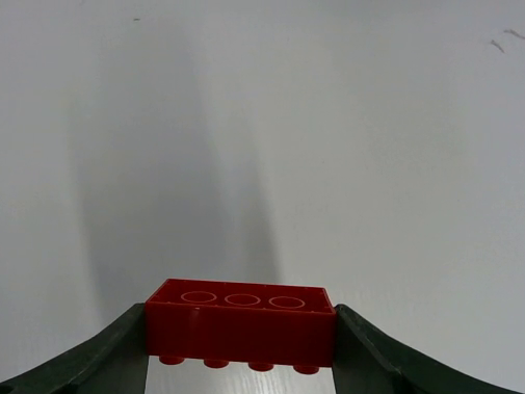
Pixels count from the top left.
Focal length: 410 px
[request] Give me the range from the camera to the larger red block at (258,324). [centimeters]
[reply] 13.3cm
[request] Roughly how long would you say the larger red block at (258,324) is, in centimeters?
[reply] 6.1cm
